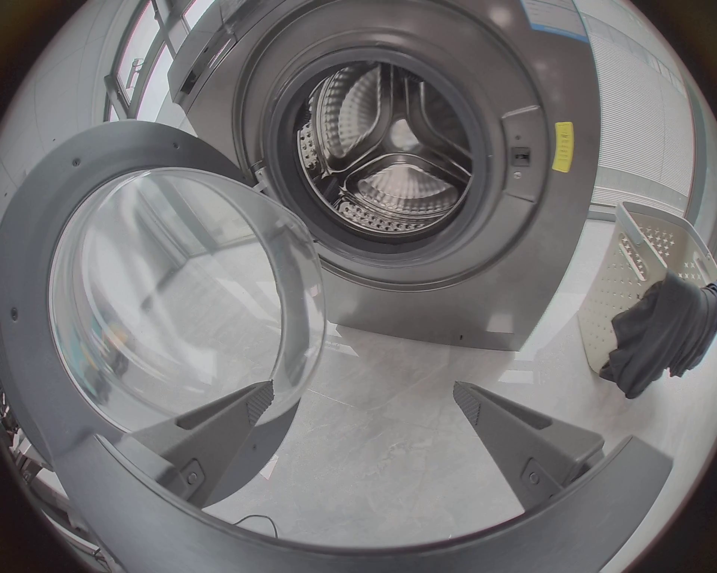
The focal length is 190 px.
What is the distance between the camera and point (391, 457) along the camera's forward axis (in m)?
0.36

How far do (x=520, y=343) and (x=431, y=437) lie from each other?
0.30 m

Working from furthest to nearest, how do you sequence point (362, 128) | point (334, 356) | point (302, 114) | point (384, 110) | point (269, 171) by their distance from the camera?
1. point (334, 356)
2. point (362, 128)
3. point (384, 110)
4. point (269, 171)
5. point (302, 114)

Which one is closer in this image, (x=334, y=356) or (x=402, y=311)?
(x=402, y=311)

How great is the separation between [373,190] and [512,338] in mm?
539

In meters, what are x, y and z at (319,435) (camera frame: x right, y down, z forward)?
(-0.107, 0.407, 0.443)

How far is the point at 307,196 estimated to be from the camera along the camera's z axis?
1.136 feet

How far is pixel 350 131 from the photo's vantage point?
17.39 inches

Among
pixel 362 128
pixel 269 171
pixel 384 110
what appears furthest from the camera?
pixel 362 128

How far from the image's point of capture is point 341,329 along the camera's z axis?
0.68 meters

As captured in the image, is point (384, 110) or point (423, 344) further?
point (423, 344)

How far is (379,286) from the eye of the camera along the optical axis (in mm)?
407

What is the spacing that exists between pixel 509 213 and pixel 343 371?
55.7 centimetres

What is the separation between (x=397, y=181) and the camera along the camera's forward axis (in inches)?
19.67

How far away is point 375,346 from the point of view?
58.5 cm

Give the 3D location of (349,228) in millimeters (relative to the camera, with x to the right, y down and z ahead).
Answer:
(-19, -119, 392)

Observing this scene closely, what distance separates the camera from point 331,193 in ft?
1.71

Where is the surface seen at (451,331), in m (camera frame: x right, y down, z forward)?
(0.222, 0.109, 0.435)

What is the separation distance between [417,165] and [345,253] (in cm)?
31.6

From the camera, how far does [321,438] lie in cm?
43.7

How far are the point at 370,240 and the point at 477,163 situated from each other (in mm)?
241

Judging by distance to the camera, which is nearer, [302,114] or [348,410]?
[302,114]

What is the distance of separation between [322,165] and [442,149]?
0.35 m
